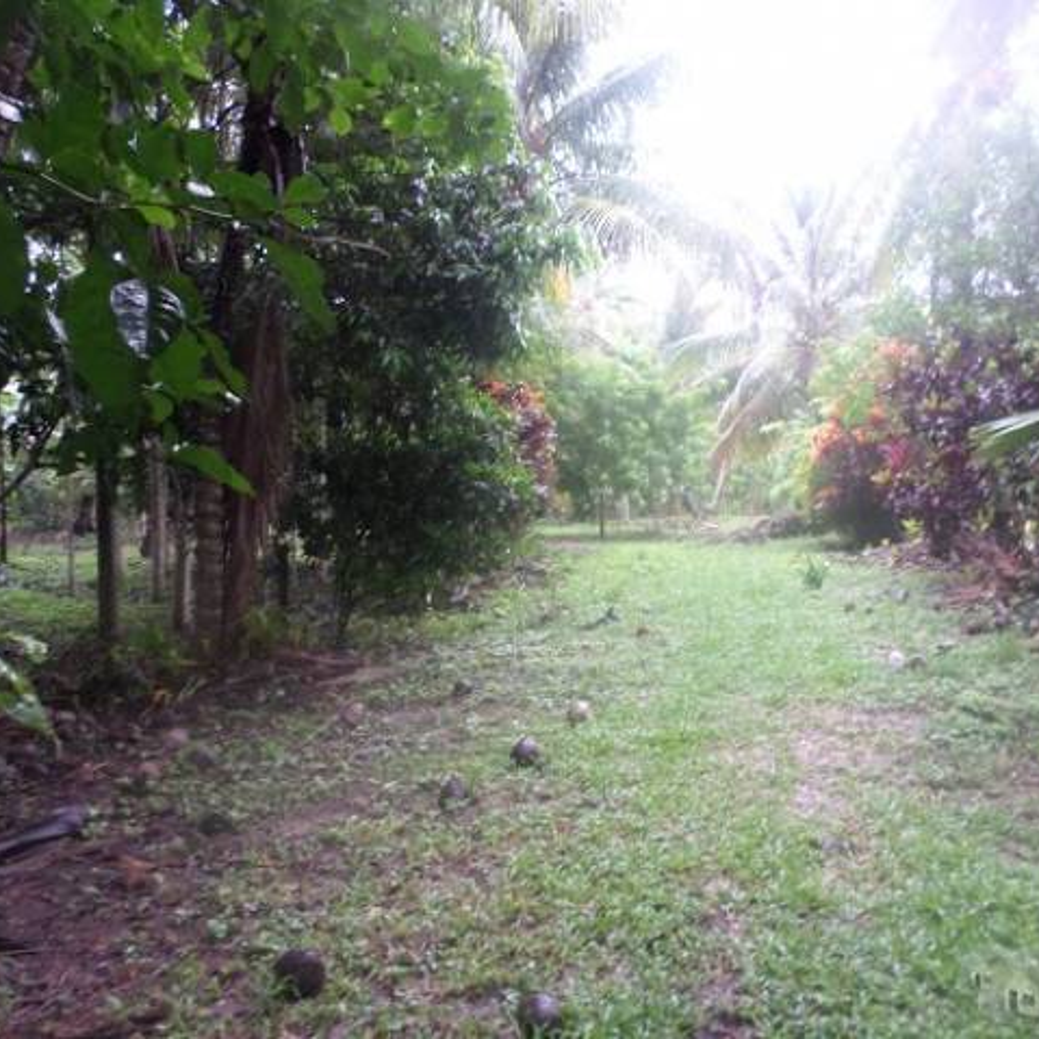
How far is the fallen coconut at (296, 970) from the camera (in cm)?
194.3
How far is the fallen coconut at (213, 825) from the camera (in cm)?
279.5
